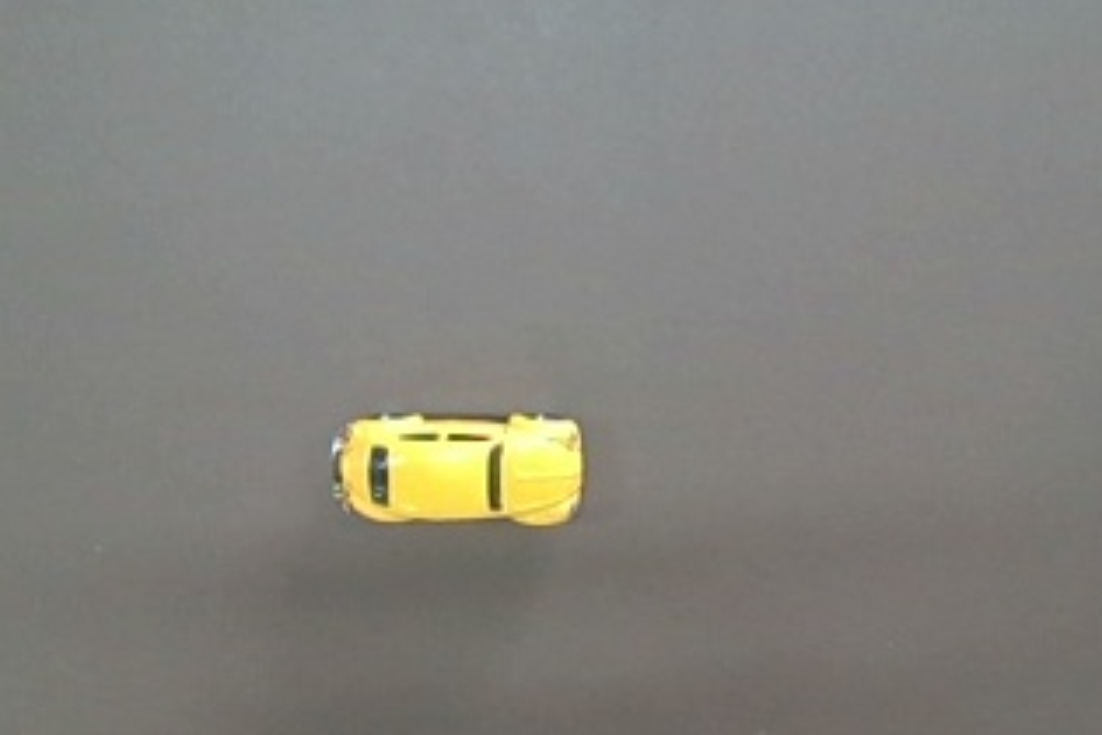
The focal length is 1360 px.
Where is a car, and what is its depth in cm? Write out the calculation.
Pixel: (456, 474)
Edges: (334, 470), (585, 470)
Size in pixels = 585 - 334 = 251 px
Real size: about 11.0 cm
Depth = focal length * real size / size in pixels = 1360 * 11.0 / 251 = 59.6 cm
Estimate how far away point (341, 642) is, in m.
0.63
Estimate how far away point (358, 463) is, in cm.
58.9
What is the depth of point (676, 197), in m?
0.59
